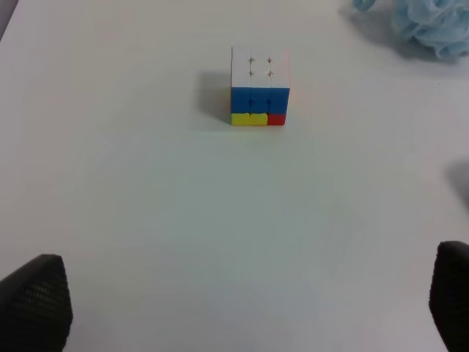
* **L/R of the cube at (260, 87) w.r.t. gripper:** right
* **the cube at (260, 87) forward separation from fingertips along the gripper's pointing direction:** 0.31 m
